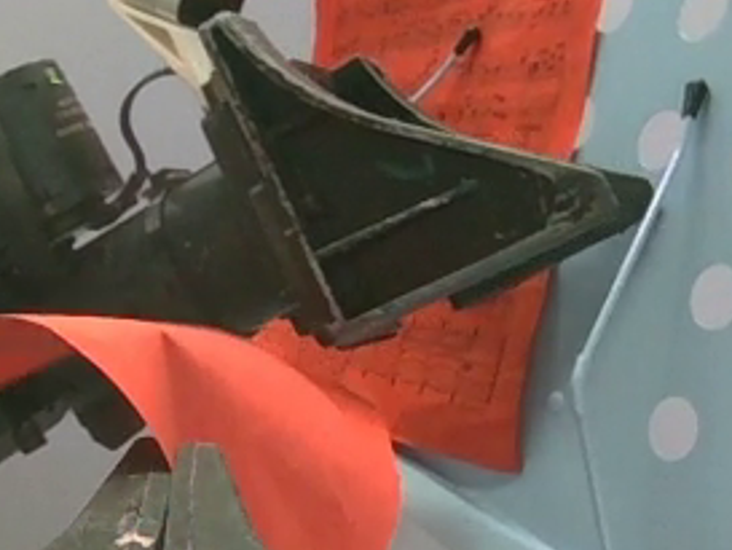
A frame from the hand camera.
the spot at pixel (46, 301) to the spot at pixel (4, 81) straight line (centimeters): 7.8
the spot at pixel (711, 100) camera range (centimeters): 38.0
3D distance between the spot at pixel (647, 414) and the spot at pixel (513, 492) (centimeters): 6.7
range the spot at pixel (103, 186) to the spot at pixel (711, 100) (centimeters): 20.2
the spot at pixel (647, 414) distance to camera (centimeters): 37.9
viewer distance to the spot at pixel (722, 63) (centimeters): 37.8
the spot at pixel (513, 492) depth (from camera) (centimeters): 42.5
